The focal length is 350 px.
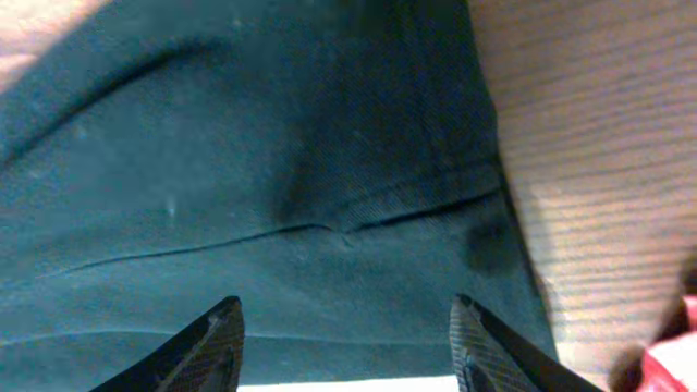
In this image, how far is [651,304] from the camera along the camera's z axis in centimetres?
12.6

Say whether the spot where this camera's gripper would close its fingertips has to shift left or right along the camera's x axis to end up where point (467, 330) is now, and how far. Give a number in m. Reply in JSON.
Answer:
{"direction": "right", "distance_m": 0.029}

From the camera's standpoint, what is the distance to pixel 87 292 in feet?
0.604

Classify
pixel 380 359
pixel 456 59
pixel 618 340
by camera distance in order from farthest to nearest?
pixel 380 359, pixel 618 340, pixel 456 59

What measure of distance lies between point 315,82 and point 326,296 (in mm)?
87

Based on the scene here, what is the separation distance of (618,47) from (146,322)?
0.229 m

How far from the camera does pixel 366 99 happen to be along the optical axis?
0.394 feet

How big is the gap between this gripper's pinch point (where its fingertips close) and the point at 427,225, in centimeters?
5.0

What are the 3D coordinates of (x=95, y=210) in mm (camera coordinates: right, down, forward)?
(-117, 8, 165)

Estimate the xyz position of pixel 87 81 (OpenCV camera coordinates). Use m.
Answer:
(-0.101, -0.045, 0.138)

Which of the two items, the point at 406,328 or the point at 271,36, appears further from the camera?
the point at 406,328

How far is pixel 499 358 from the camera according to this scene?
0.067m

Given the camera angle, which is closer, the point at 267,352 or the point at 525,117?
the point at 525,117

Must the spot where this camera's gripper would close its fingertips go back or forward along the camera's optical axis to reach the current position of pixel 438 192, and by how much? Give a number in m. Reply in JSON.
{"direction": "forward", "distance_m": 0.029}

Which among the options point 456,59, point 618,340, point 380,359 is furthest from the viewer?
point 380,359

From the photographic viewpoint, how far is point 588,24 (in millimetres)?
99

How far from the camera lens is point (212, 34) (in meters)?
0.122

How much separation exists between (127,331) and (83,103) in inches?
4.82

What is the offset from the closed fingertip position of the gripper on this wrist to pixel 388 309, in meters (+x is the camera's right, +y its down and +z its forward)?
(0.018, 0.013, 0.053)

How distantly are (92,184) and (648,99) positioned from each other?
0.703ft

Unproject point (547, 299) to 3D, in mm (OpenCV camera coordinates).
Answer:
(77, 40, 134)

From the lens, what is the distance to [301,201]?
5.45 inches

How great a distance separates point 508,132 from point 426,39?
0.040m

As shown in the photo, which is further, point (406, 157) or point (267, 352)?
point (267, 352)

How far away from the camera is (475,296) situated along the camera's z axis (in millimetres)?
137

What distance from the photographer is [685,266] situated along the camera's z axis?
119 mm

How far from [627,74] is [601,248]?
0.191ft
